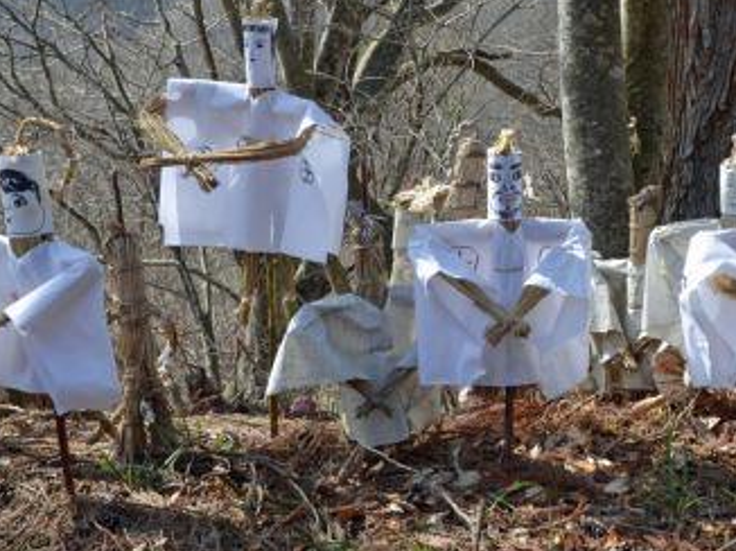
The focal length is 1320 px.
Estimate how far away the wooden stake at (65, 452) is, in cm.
373.4
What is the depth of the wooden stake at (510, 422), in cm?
396.4
